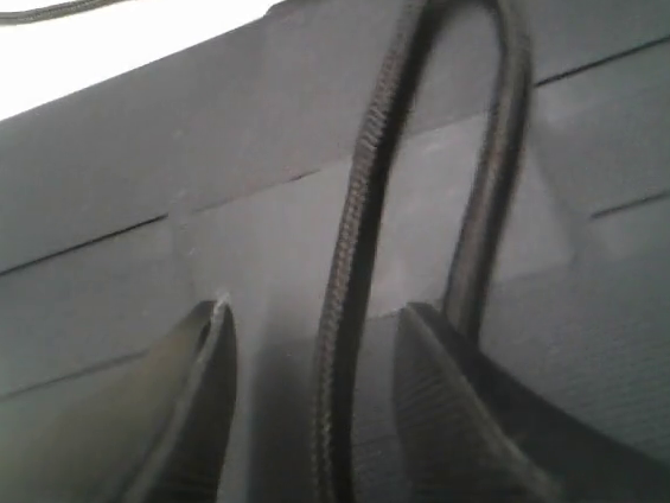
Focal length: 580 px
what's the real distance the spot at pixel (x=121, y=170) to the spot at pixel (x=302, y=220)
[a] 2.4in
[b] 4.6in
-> a
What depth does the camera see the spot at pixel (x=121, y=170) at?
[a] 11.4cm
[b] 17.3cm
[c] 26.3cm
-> b
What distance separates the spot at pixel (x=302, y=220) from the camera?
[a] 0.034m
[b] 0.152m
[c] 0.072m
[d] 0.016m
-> b
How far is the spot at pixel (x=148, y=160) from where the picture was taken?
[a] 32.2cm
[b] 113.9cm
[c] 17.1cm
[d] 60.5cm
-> c
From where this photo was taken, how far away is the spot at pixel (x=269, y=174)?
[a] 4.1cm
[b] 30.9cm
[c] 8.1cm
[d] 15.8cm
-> d
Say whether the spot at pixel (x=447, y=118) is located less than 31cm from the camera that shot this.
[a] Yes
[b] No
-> a
